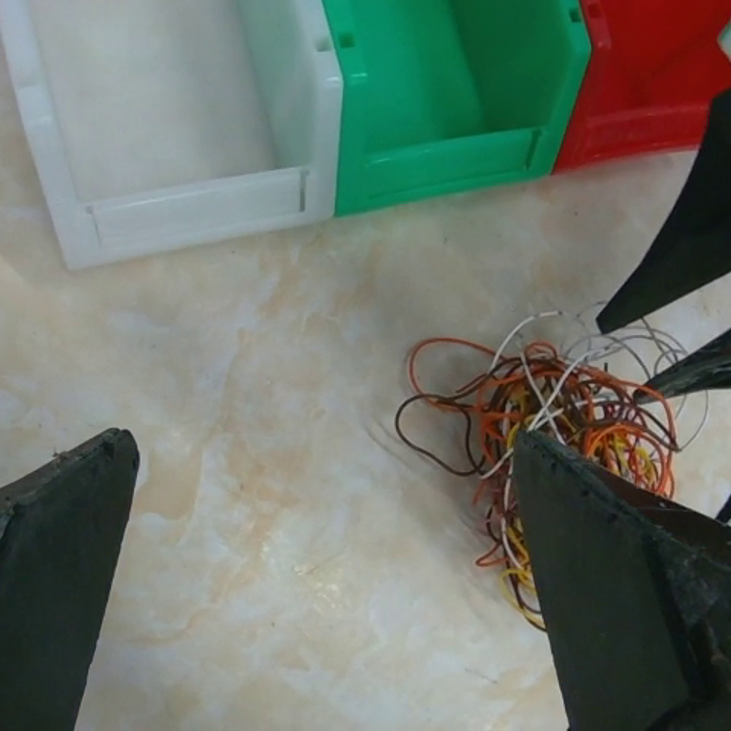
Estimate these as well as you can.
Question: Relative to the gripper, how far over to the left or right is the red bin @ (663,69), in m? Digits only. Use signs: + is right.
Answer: 0.198

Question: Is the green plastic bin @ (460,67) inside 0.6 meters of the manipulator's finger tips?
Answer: Yes

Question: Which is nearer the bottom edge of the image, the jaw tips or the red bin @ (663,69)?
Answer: The jaw tips

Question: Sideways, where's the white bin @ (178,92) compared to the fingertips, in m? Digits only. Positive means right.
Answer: -0.070

